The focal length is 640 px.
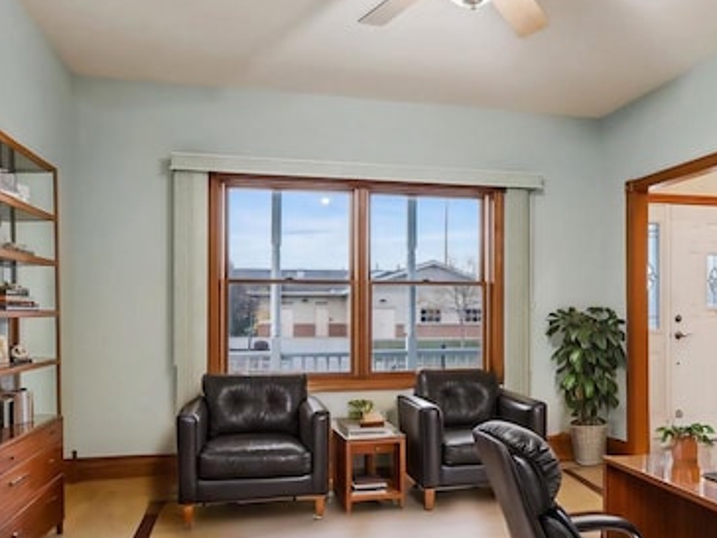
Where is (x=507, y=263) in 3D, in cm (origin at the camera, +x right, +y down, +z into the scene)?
(127, -5, 534)

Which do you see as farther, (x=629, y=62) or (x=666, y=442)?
(x=629, y=62)

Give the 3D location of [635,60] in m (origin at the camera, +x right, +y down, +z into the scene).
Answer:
(1.92, -1.44, 4.37)

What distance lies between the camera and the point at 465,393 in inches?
190

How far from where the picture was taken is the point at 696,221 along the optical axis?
5.92 metres

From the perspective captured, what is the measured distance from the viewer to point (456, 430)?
180 inches

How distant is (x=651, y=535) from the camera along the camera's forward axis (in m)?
2.60

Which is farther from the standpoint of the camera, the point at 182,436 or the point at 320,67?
the point at 320,67

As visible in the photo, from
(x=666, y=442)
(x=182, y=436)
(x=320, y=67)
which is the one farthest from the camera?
(x=320, y=67)

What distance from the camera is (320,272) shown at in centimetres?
527

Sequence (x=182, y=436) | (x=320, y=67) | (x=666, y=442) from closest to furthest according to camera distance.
(x=666, y=442)
(x=182, y=436)
(x=320, y=67)

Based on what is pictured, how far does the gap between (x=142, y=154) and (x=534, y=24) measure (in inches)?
124

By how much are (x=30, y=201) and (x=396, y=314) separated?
9.20 feet

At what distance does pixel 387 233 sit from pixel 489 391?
1.57 metres

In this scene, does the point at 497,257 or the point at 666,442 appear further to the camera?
the point at 497,257

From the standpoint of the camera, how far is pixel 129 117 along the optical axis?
508 centimetres

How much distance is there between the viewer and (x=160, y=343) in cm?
502

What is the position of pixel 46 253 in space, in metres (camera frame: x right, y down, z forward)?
(-2.01, -0.09, 4.32)

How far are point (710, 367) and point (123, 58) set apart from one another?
568 cm

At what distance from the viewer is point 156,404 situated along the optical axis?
499 centimetres

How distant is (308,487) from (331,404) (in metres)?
1.16

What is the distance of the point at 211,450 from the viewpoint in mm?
3957

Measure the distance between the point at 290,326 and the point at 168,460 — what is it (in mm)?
1386
